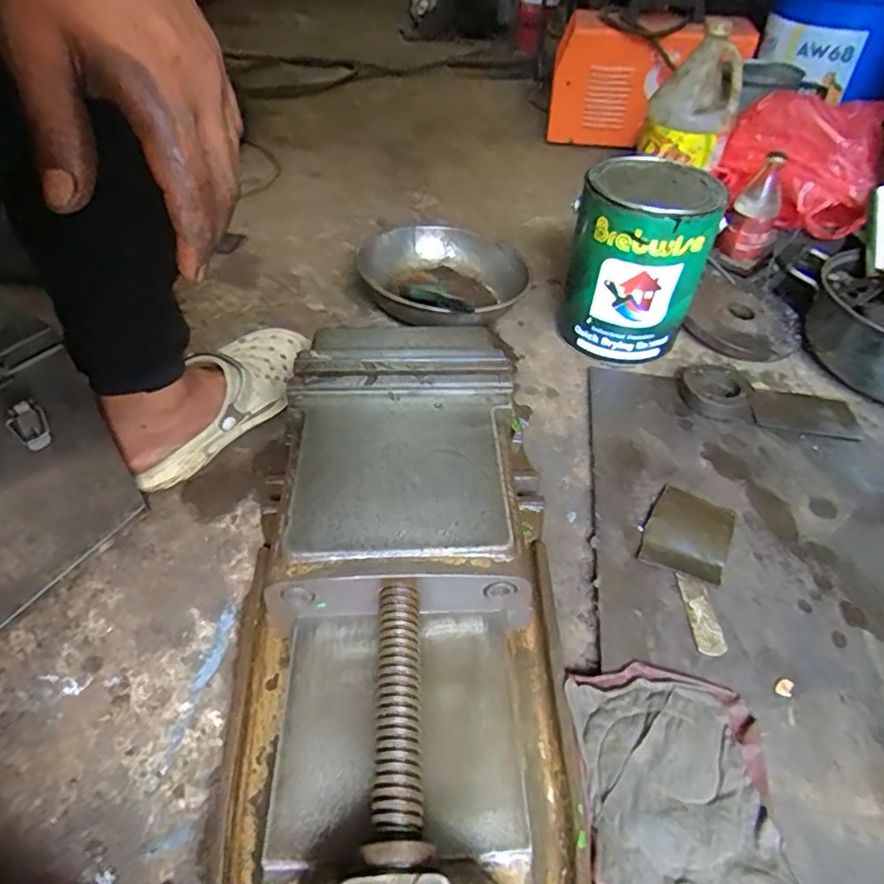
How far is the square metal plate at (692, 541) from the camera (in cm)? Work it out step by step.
Edge pixels: (645, 520), (730, 547)
Real span ≈ 8.5 cm
Span in pixels = √((730 - 645)² + (547 - 520)²) = 89 px
Focal length ≈ 590 px
Depth = focal length · real span / span in pixels = 590 · 8.5 / 89 = 56.3 cm
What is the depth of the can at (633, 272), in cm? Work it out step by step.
Edge pixels: (661, 157), (602, 361)
Real span ≈ 26.7 cm
Span in pixels = √((661 - 602)² + (361 - 157)²) = 212 px
Depth = focal length · real span / span in pixels = 590 · 26.7 / 212 = 74.3 cm
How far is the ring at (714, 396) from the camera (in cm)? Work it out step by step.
Edge pixels: (677, 391), (752, 391)
Real span ≈ 9.0 cm
Span in pixels = 752 - 677 = 75 px
Depth = focal length · real span / span in pixels = 590 · 9.0 / 75 = 70.8 cm
